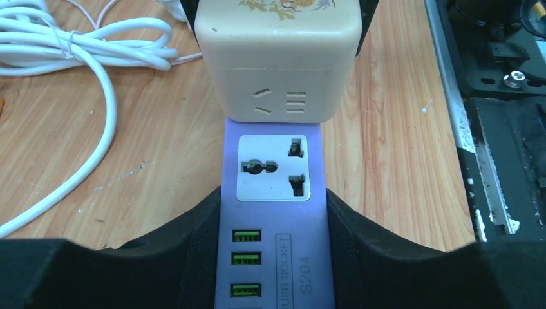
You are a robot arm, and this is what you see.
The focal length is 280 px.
If paint floods the photo upward from the bottom, does the purple socket strip stay clear of it longer than the cream cube socket?
No

If rows were numbered upward starting from the bottom edge, which of the purple socket strip or the cream cube socket would be in a higher-numbered row?
The cream cube socket

